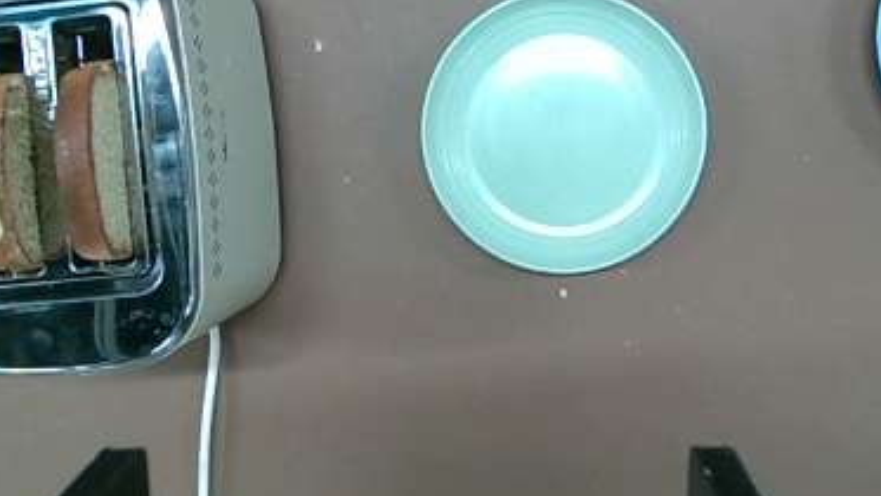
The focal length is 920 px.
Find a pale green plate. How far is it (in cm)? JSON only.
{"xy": [563, 128], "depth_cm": 65.3}
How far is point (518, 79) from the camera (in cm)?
65.4
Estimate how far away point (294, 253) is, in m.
0.673
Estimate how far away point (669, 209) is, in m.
0.636
